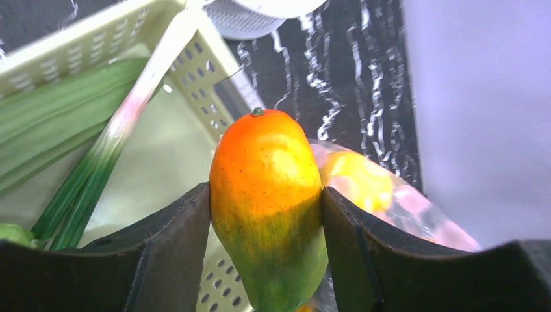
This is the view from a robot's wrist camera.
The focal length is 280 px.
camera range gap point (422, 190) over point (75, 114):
0.394 m
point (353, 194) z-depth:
0.240 m
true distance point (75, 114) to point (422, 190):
0.579 m
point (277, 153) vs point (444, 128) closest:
point (277, 153)
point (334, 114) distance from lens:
0.381 m
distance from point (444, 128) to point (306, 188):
0.512 m
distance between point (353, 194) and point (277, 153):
0.137 m
